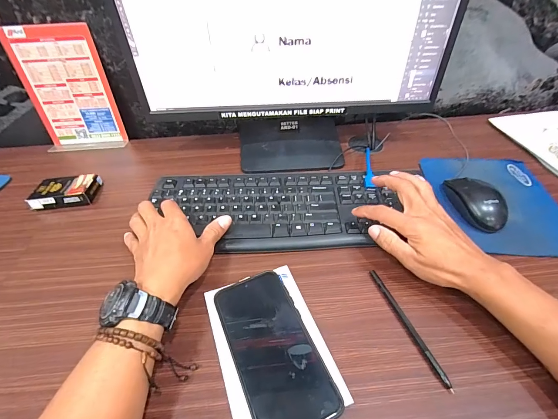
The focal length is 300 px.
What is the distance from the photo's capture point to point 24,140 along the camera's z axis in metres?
0.707

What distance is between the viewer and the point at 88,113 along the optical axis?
595 mm

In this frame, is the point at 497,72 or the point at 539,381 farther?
the point at 497,72

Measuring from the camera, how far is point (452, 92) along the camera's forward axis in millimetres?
652

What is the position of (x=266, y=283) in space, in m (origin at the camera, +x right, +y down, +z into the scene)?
(-0.015, 0.087, 0.351)

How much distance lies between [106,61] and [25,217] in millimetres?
309

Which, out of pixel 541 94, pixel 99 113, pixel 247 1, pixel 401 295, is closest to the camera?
pixel 401 295

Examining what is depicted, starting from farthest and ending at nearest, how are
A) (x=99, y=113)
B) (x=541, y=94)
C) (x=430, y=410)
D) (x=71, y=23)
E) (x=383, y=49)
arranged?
(x=541, y=94)
(x=99, y=113)
(x=71, y=23)
(x=383, y=49)
(x=430, y=410)

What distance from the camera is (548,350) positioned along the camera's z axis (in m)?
0.266

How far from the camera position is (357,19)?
43.2 cm

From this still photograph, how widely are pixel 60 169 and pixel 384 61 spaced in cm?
62.8

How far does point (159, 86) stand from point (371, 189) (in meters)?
0.381

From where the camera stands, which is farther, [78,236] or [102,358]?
[78,236]

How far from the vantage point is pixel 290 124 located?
58.1 cm

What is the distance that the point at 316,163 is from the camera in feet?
1.769

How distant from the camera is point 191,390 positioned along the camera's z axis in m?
0.287

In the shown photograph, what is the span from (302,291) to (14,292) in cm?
35.7

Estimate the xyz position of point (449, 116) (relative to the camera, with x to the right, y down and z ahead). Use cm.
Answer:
(39.1, -21.3, 68.2)

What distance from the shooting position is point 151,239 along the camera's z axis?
0.337 metres

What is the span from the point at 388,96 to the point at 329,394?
45.7cm

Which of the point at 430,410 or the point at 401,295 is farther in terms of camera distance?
the point at 401,295

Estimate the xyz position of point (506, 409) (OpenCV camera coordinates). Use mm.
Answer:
(207, 182, 271)

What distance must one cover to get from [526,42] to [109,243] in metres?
0.836
